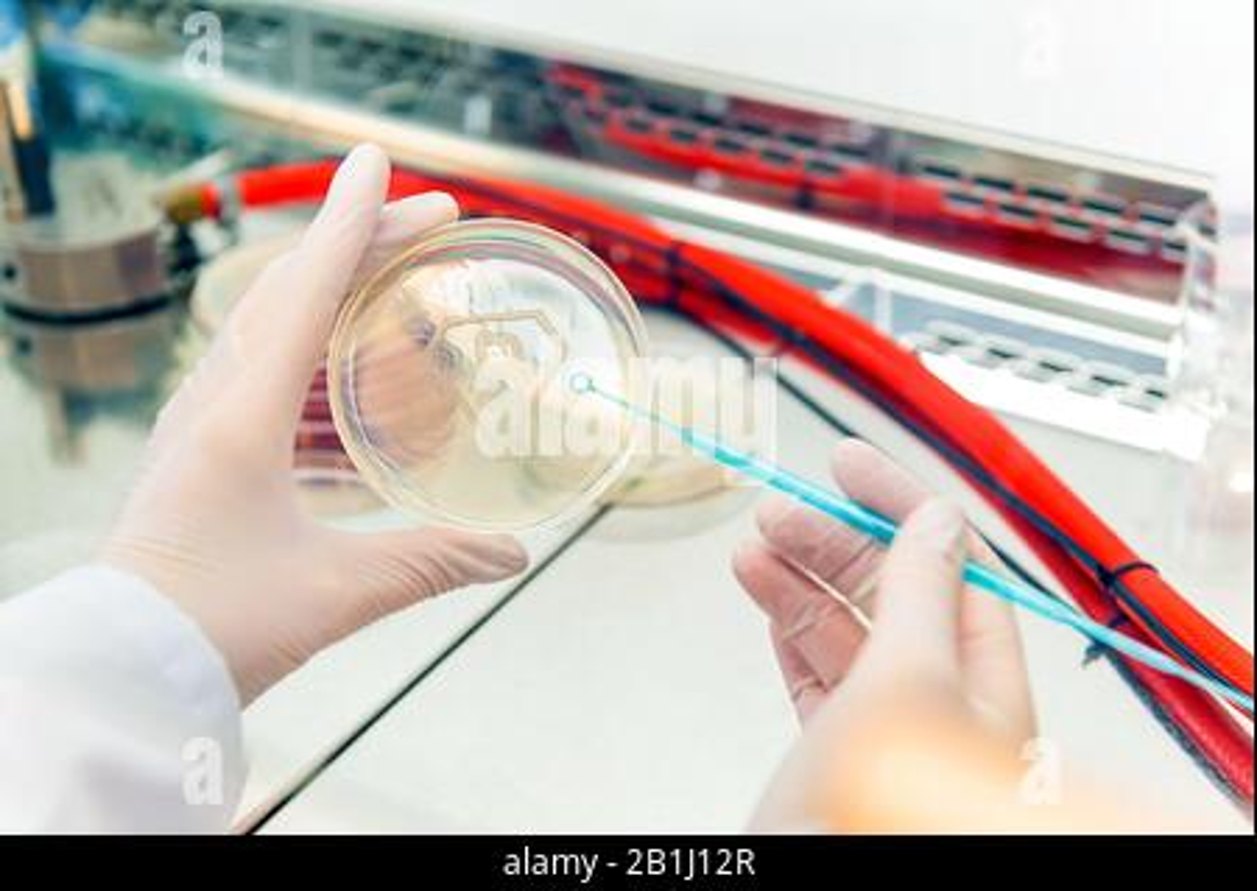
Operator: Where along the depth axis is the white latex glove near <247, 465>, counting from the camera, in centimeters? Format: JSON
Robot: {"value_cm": 63.0}
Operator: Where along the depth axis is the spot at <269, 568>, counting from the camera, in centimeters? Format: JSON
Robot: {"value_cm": 64.3}
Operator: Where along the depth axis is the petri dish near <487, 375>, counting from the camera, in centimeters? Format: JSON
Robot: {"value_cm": 61.5}
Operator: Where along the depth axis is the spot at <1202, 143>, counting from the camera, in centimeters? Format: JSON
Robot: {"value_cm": 86.9}
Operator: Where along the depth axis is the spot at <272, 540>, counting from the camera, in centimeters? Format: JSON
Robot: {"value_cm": 64.4}
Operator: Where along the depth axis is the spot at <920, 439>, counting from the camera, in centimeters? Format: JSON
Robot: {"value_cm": 79.9}
